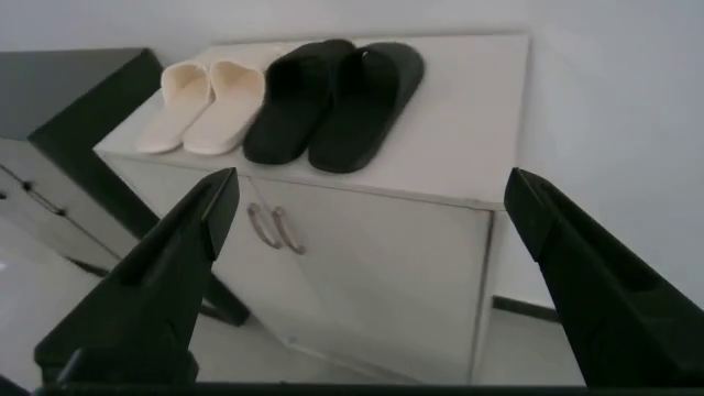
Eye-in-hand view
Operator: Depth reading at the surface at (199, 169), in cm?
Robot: approximately 42.9 cm
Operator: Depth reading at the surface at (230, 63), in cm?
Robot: approximately 45.7 cm
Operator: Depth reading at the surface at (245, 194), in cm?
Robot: approximately 42.5 cm
